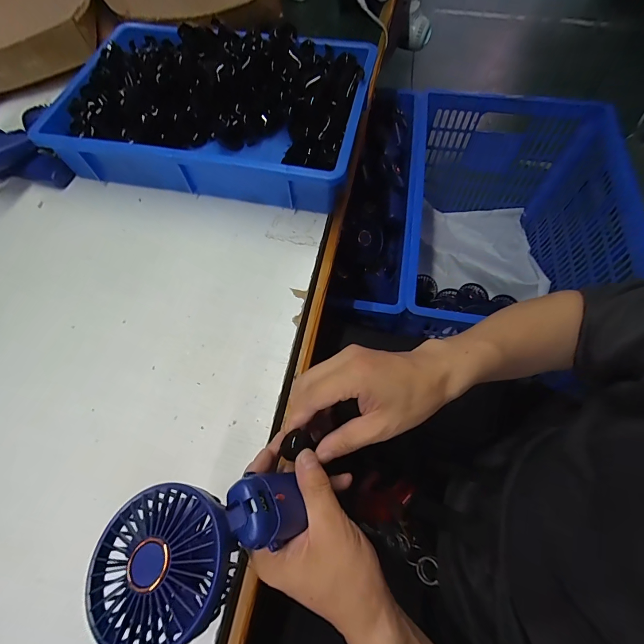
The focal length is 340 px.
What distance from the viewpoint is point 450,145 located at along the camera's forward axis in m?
1.060

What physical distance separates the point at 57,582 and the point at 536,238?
54.24 inches

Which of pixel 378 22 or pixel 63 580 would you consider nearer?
pixel 63 580

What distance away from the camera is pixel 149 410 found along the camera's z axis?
377 mm

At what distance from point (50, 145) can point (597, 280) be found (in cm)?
118.3

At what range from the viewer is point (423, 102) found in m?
0.913

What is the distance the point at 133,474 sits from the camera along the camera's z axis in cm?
35.0

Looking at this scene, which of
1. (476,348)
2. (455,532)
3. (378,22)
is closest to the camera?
(476,348)

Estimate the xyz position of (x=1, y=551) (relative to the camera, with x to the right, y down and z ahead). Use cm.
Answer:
(-30.5, 21.8, 32.8)

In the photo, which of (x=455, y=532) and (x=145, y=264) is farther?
(x=145, y=264)

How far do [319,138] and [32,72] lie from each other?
557 millimetres

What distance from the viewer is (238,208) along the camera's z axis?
50.3 centimetres

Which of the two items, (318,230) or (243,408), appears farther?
(318,230)

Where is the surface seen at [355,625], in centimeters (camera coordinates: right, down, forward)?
(2.2, 19.8, 22.5)

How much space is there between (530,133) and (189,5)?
3.145 ft

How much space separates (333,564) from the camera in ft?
0.750

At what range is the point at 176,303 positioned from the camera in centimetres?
43.4

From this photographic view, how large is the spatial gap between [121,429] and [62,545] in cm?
11.0

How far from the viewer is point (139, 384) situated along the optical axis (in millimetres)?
390

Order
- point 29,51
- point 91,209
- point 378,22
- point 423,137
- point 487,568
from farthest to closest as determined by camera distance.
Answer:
1. point 423,137
2. point 378,22
3. point 29,51
4. point 91,209
5. point 487,568

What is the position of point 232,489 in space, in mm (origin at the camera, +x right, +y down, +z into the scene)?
(-58, 109, 225)

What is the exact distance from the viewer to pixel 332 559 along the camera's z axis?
229mm

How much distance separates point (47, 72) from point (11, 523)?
73.2 centimetres
